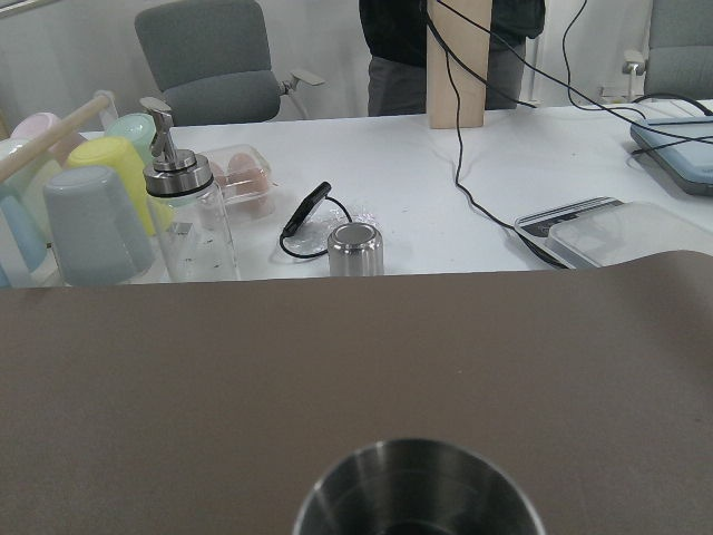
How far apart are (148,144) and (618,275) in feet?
1.42

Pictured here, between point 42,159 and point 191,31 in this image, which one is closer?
point 42,159

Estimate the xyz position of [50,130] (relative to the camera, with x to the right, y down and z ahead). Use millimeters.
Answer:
(-274, -125, 463)

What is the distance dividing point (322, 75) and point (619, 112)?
143.1 cm

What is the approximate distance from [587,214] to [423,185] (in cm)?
23.8

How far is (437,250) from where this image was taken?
1.946ft

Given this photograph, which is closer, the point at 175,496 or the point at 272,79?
the point at 175,496

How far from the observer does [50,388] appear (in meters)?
0.30

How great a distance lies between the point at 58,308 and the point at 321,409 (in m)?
0.22

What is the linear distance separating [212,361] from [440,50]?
2.358 ft

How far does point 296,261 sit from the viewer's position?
1.931 ft

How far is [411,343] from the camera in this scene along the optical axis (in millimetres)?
313

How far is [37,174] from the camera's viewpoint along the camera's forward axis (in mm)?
468

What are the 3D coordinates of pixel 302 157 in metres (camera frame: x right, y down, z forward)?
(-0.090, -0.185, 0.850)

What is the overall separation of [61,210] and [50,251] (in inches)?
4.24

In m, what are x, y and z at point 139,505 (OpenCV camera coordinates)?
(-0.099, 0.107, 0.235)

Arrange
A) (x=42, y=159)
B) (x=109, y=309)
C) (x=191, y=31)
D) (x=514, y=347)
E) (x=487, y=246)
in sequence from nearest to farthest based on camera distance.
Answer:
(x=514, y=347) < (x=109, y=309) < (x=42, y=159) < (x=487, y=246) < (x=191, y=31)

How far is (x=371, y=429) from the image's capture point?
0.861ft

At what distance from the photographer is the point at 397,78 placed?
122.8cm

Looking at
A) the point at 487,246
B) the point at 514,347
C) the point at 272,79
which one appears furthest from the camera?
the point at 272,79

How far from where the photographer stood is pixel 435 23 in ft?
2.73

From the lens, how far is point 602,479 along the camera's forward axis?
0.760 ft

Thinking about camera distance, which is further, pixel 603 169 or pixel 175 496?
pixel 603 169
